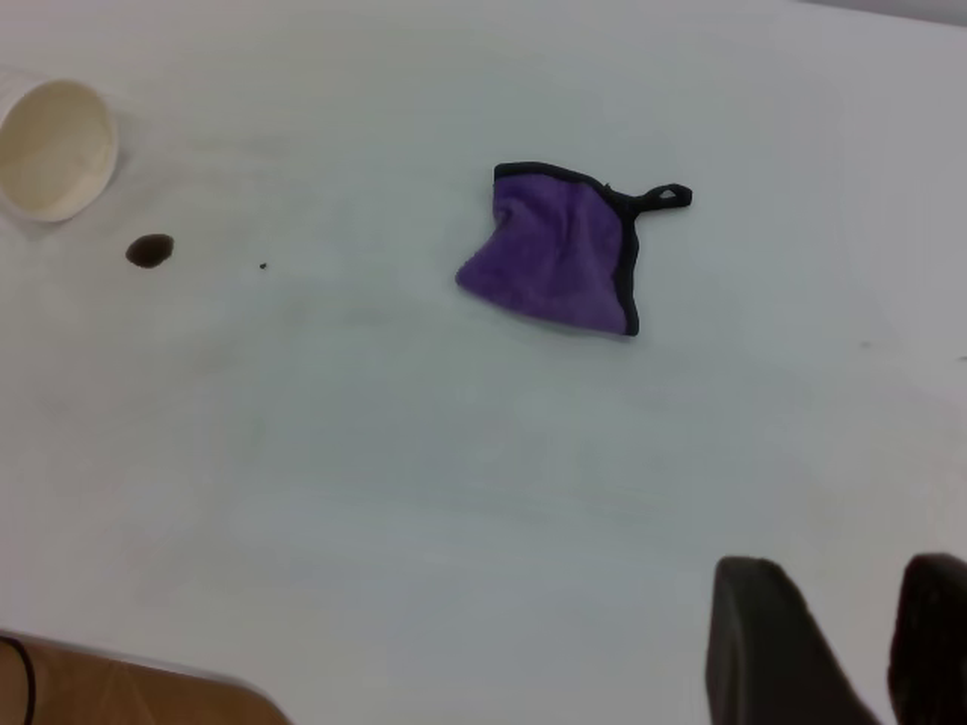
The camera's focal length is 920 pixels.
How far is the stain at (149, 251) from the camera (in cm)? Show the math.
True size ≈ 2.7 cm
Endpoints: (127, 251), (171, 251)
Size in the image = 171 - 127 = 44 px
Depth = focal length × true size / size in the image = 920 × 2.7 / 44 = 56.5 cm
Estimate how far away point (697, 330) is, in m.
0.552
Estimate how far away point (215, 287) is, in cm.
56.4
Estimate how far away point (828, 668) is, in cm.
9.7
